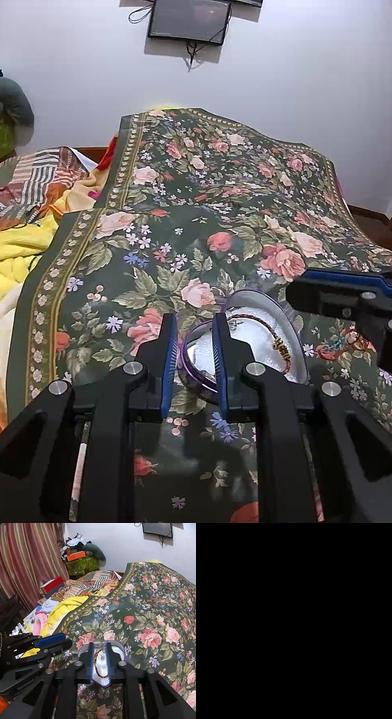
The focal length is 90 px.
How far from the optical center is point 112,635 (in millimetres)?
243

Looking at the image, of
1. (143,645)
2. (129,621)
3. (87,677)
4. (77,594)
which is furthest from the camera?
(77,594)

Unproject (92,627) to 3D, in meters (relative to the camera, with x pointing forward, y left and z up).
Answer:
(0.269, 0.015, -0.019)

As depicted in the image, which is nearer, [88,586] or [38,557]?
[88,586]

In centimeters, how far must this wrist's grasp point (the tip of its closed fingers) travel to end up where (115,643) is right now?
7.7

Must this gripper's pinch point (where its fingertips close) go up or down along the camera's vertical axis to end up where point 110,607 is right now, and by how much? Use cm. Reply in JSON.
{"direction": "up", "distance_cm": 8.1}

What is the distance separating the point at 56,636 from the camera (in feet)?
0.489

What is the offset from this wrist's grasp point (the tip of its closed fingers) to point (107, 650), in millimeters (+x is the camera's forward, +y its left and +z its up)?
(-28, -9, 6)

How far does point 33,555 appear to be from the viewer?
1.010 metres

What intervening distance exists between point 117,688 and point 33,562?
1.867m

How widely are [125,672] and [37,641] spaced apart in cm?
13.6

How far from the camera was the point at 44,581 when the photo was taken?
139.2 centimetres

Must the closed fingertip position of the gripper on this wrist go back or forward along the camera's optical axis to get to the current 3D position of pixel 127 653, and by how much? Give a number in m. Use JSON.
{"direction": "forward", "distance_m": 0.077}

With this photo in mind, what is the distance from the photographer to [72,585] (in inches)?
33.36

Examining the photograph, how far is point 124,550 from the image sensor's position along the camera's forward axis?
1.086 metres

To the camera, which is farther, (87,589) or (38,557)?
(38,557)

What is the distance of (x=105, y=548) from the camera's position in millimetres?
1223

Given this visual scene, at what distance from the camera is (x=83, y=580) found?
0.990 meters

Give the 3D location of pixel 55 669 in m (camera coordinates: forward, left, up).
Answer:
(0.198, 0.109, -0.123)

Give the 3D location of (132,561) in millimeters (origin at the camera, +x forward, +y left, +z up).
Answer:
(1170, -533, 932)

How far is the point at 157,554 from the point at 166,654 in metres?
1.376

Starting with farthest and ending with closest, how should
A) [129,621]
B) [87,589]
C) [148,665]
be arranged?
[87,589] > [129,621] > [148,665]

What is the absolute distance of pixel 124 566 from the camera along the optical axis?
1313 mm

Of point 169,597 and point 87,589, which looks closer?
point 169,597

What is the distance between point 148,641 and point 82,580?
1015mm

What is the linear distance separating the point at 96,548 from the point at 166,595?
135.6 centimetres

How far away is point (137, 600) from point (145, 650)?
295 millimetres
